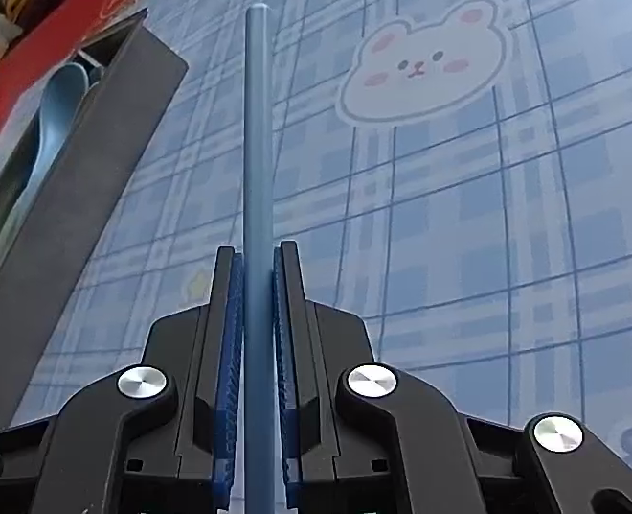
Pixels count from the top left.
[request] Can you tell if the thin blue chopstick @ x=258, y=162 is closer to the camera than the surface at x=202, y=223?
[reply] yes
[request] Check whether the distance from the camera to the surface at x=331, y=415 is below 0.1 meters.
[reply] yes
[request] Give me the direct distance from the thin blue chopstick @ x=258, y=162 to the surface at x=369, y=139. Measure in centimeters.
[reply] The segment joining the thin blue chopstick @ x=258, y=162 and the surface at x=369, y=139 has a length of 7.1 centimeters.
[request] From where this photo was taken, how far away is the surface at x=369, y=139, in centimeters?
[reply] The range from the camera to the surface at x=369, y=139 is 18.8 centimeters.
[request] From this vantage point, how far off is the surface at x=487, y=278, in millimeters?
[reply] The distance between the lens and the surface at x=487, y=278 is 139 millimeters.
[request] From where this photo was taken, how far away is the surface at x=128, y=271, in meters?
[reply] The surface at x=128, y=271 lies at roughly 0.247 meters from the camera.
